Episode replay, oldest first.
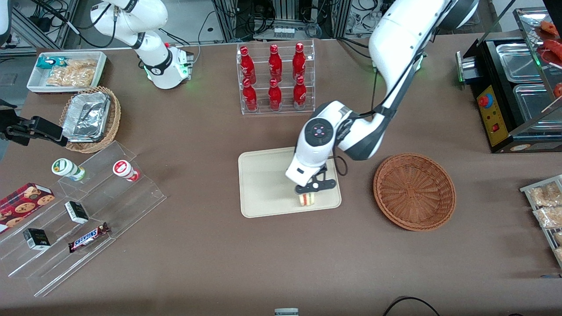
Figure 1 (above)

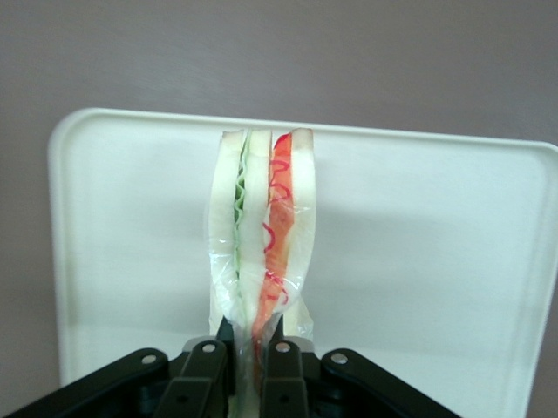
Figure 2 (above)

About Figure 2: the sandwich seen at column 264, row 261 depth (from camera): 137 mm.
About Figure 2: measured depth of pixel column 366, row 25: 235 mm.
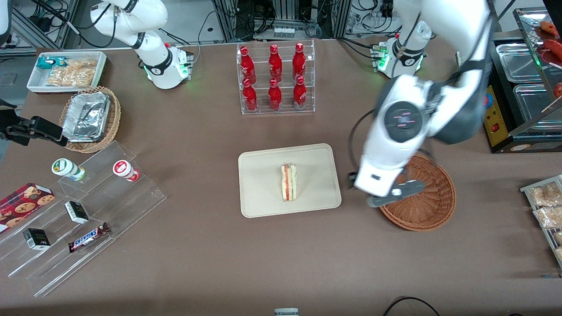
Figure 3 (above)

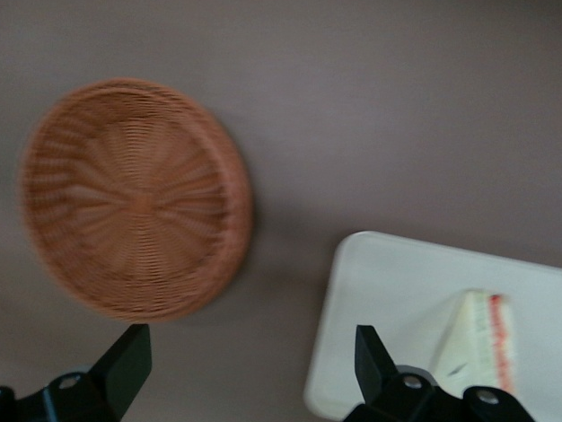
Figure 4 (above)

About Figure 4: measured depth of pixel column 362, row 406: 86 mm.
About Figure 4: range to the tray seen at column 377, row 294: 445 mm.
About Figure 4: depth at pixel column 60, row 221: 461 mm.
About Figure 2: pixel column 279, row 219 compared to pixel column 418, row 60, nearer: Pixel column 279, row 219.
